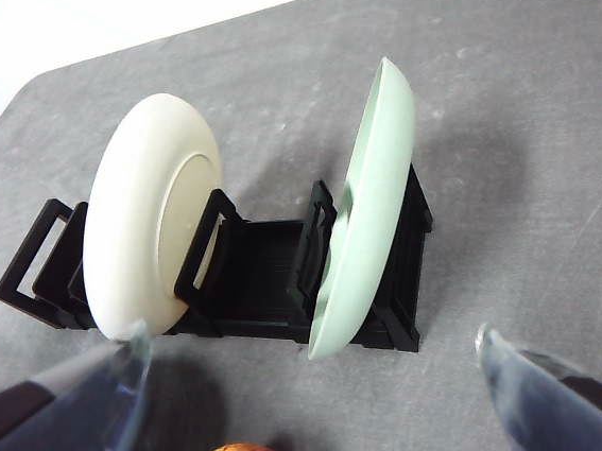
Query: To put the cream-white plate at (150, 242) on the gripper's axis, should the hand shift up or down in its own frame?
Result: down
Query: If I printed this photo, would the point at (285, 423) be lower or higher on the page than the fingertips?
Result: lower
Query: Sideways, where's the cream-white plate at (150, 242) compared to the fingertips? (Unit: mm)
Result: 111 millimeters to the left
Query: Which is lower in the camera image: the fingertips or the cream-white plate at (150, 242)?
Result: the fingertips
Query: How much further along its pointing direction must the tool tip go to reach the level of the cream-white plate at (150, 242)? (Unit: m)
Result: 0.183 meters
